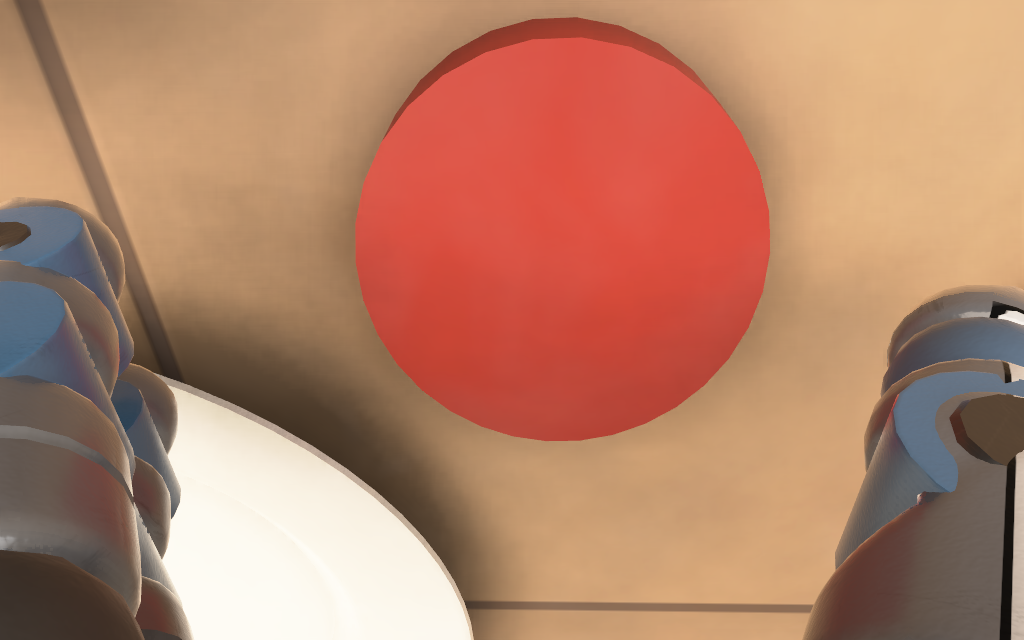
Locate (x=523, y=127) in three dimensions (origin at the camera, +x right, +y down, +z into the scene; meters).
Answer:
(0.002, -0.032, 0.113)

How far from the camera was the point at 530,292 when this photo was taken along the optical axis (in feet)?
0.432

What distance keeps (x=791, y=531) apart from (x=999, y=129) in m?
0.116

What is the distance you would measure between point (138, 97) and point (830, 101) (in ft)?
0.417

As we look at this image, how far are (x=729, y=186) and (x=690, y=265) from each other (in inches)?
0.64

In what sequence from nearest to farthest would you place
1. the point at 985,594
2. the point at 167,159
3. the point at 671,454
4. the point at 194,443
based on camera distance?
1. the point at 985,594
2. the point at 167,159
3. the point at 194,443
4. the point at 671,454

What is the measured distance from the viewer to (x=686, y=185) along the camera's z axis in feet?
0.389

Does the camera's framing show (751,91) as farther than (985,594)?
Yes

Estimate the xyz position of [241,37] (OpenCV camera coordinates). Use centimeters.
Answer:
(-4.8, -5.0, 12.1)

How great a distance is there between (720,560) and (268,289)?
0.147m

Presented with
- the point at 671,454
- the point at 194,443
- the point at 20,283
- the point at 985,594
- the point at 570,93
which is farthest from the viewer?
the point at 671,454

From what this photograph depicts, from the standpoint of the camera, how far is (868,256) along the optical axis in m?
0.143

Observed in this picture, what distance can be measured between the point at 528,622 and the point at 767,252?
15.1cm

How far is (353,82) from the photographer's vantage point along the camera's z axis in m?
0.125

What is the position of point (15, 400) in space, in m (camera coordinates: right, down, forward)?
(-0.045, 0.007, 0.062)

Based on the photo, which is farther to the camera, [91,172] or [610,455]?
[610,455]

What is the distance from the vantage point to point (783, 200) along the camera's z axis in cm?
13.6

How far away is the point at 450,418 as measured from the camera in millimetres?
171

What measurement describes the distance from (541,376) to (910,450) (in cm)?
8.0

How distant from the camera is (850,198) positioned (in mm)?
135

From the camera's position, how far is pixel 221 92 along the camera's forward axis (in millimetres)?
126

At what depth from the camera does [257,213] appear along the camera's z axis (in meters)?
0.140

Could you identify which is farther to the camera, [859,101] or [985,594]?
[859,101]
